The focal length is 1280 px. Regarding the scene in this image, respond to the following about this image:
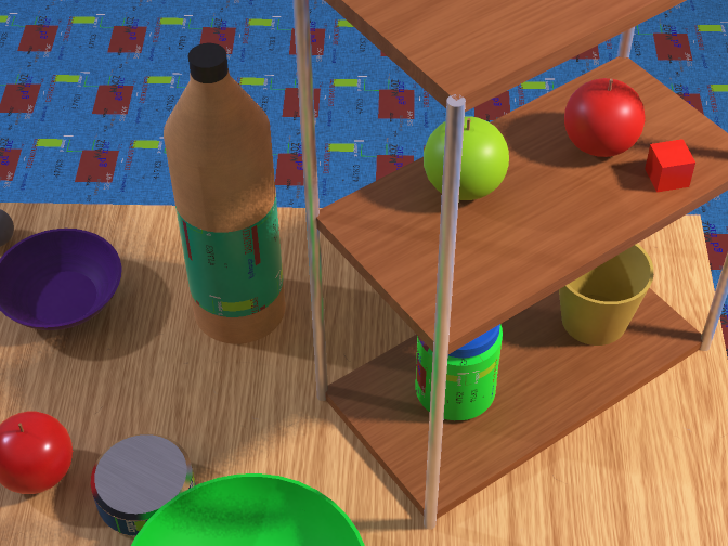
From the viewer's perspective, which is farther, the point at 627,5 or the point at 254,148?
the point at 254,148

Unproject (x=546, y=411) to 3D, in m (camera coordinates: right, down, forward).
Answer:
(0.162, 0.122, 1.136)

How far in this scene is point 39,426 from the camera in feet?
3.505

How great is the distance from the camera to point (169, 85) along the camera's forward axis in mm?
2662

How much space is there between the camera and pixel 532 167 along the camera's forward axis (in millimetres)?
1010

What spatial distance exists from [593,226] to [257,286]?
1.076 ft

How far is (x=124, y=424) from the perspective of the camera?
114.4cm

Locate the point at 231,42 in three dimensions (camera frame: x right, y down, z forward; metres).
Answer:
(-0.285, -0.495, 2.750)

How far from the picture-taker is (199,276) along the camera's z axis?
114.2 cm

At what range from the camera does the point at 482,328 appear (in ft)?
2.991

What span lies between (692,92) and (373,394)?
1696mm

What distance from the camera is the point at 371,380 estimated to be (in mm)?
1159

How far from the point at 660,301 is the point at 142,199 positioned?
142.6cm

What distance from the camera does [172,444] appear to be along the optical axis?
1088mm

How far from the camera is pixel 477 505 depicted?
3.569ft

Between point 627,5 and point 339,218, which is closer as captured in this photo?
point 627,5

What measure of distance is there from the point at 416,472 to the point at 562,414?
0.144 m

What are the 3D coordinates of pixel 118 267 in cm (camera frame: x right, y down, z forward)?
(-23.4, -0.6, 121.9)

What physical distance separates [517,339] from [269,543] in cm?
30.3

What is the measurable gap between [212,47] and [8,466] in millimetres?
383
